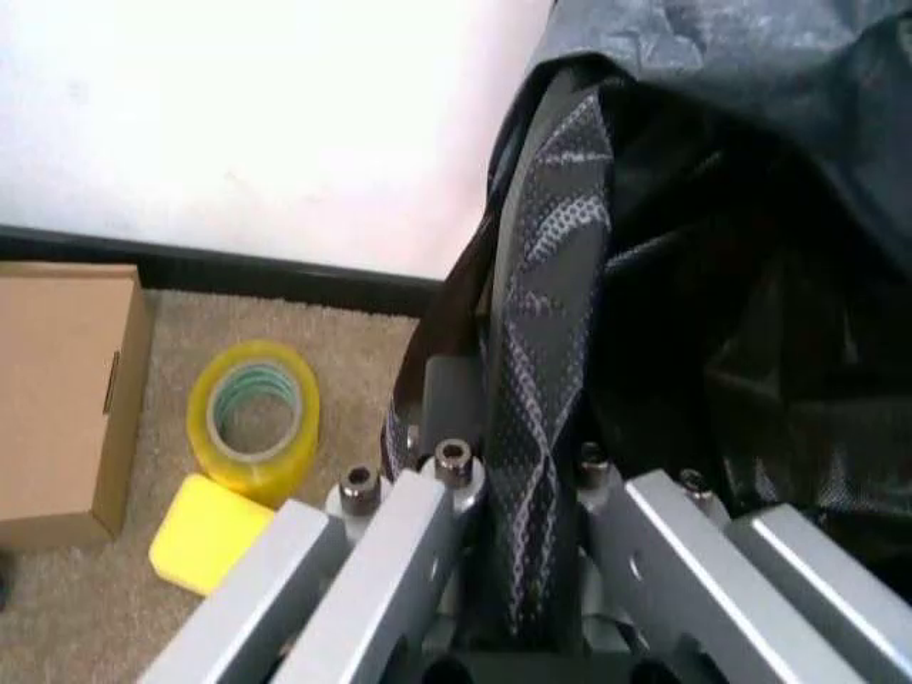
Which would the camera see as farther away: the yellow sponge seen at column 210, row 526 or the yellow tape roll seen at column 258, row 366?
the yellow tape roll

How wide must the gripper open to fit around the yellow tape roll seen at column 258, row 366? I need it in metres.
roughly 0.128 metres

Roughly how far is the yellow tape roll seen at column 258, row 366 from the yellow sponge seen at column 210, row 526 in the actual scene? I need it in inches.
roughly 5.0 inches

